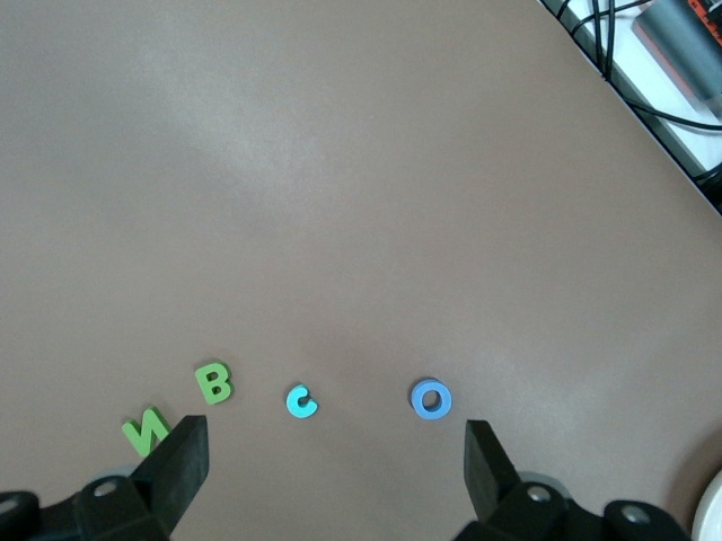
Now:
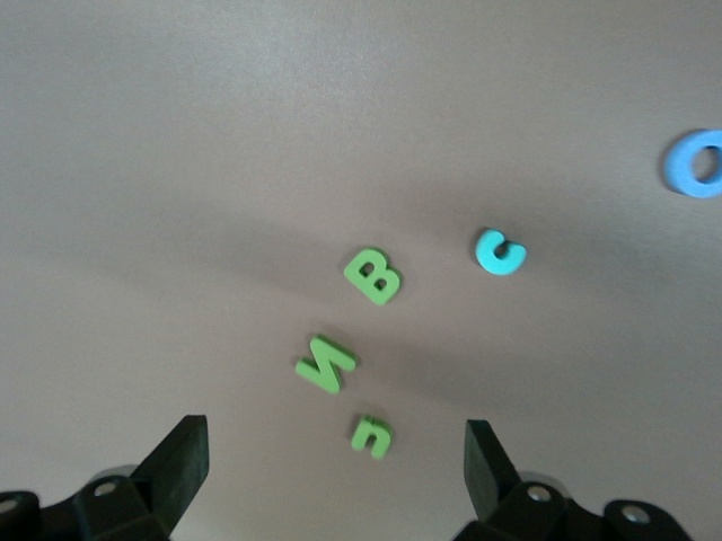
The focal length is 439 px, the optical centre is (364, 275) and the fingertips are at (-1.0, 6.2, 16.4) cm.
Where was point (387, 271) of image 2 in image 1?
[225, 383]
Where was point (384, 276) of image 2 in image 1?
[221, 385]
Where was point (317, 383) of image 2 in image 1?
[133, 444]
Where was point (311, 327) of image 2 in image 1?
[152, 399]
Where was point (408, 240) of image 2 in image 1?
[248, 368]
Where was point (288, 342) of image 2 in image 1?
[128, 403]
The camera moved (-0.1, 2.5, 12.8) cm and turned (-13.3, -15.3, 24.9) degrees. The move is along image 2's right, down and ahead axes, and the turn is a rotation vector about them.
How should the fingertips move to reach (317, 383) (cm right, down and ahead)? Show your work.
Same point in image 1: (133, 444)
Lens distortion: small, but the point shifts too little to triangulate reliably
Depth by eye: about 28.3 cm
Right of the camera = (x - centre x) * depth / focal length = (317 - 364) * 28.3 / 439 = -3.0 cm
Down from the camera = (y - centre y) * depth / focal length = (383 - 275) * 28.3 / 439 = 7.0 cm
From the fingertips = (right, down, depth) - fingertips = (-3.0, 7.0, 28.3) - (-1.0, 6.2, 16.4) = (-2.0, 0.8, 11.9) cm
Between the fingers? no
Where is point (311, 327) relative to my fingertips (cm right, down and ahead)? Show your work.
Same point in image 1: (152, 399)
Lens distortion: small, but the point shifts too little to triangulate reliably
Depth by eye: about 27.9 cm
Right of the camera = (x - centre x) * depth / focal length = (311 - 364) * 27.9 / 439 = -3.4 cm
Down from the camera = (y - centre y) * depth / focal length = (327 - 275) * 27.9 / 439 = 3.3 cm
From the fingertips = (right, down, depth) - fingertips = (-3.4, 3.3, 27.9) - (-1.0, 6.2, 16.4) = (-2.4, -2.9, 11.5) cm
Between the fingers? no
